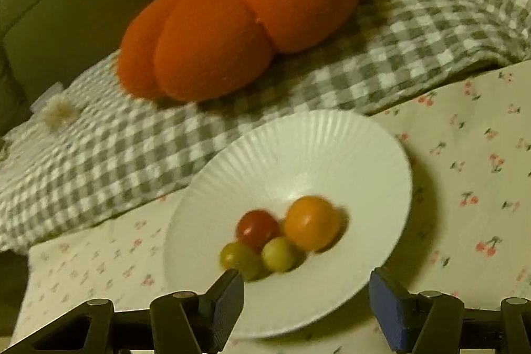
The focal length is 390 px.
* **greater camera distance (the white ribbed plate, the orange fruit):** white ribbed plate
* **the white ribbed plate at (333, 146) / the orange fruit at (312, 223) distance (centimetres):** 8.2
* **the red tomato compared to the big orange pumpkin cushion, nearer:** red tomato
* **width across the red tomato (centimetres):** 3.2
